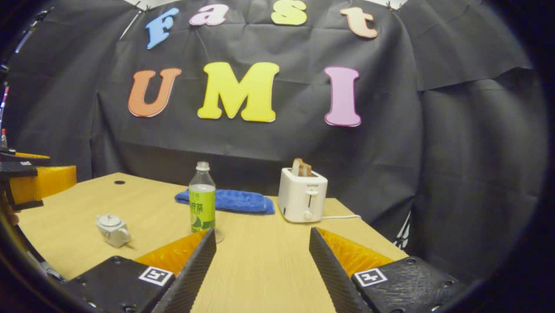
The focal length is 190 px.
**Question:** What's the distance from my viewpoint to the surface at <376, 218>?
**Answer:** Around 77.4 centimetres.

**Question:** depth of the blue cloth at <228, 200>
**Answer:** Around 65.0 centimetres.

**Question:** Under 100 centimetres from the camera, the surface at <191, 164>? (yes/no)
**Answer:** Yes.

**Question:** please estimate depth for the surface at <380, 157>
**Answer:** Around 75.7 centimetres.

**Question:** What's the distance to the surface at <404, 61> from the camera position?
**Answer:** Around 70.5 centimetres.

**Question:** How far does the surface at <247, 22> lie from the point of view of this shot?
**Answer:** Around 76.9 centimetres.

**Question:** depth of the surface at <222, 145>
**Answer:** Around 78.4 centimetres.

